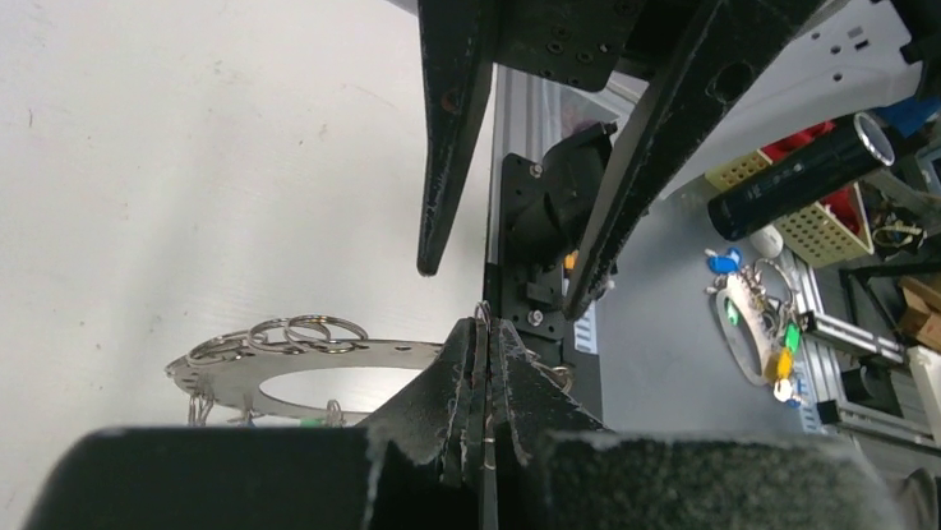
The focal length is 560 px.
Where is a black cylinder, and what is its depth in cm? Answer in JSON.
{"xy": [850, 152], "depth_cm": 61.4}
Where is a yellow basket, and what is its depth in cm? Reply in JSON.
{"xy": [820, 239], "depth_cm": 81.1}
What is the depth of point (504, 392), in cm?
9.2
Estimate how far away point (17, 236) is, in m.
0.328
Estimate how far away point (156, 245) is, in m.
0.367
